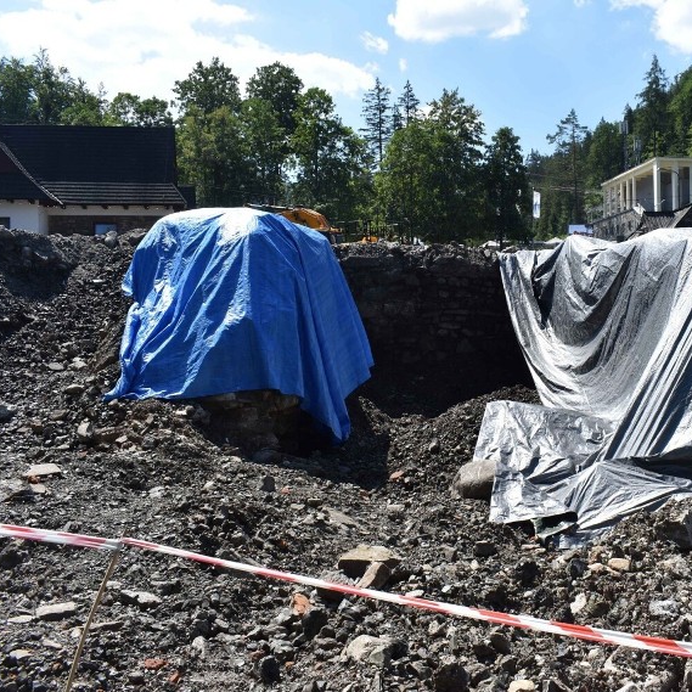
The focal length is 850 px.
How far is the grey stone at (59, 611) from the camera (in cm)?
394.3
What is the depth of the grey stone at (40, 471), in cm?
568.0
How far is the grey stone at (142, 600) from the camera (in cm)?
412.1
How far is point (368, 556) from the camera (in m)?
4.891
